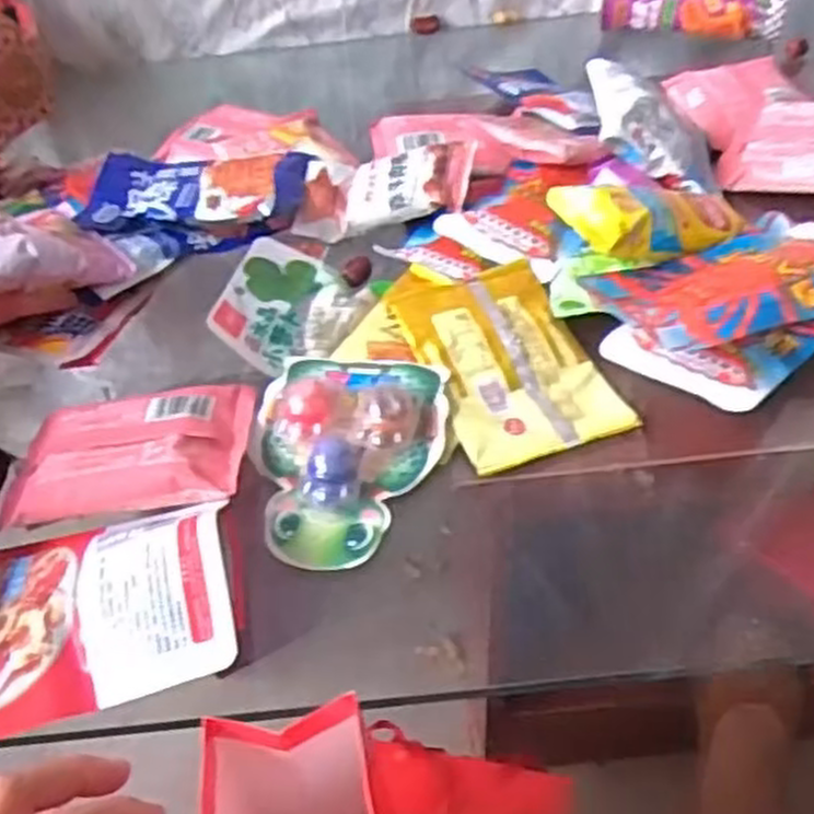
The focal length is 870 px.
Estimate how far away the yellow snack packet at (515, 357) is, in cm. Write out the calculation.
Edges: (413, 278), (511, 469)
Real size ≈ 13.6 cm
Apparent size = √((511 - 413)² + (469 - 278)²) = 215 px
Distance = focal length × real size / apparent size = 870 × 13.6 / 215 = 55.0 cm
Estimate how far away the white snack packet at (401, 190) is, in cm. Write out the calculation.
Edges: (346, 201), (472, 169)
Real size ≈ 9.9 cm
Apparent size = √((472 - 346)² + (201 - 169)²) = 130 px
Distance = focal length × real size / apparent size = 870 × 9.9 / 130 = 66.3 cm
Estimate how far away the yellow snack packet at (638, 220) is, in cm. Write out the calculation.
Edges: (548, 207), (744, 221)
Real size ≈ 13.0 cm
Apparent size = √((744 - 548)² + (221 - 207)²) = 196 px
Distance = focal length × real size / apparent size = 870 × 13.0 / 196 = 57.7 cm
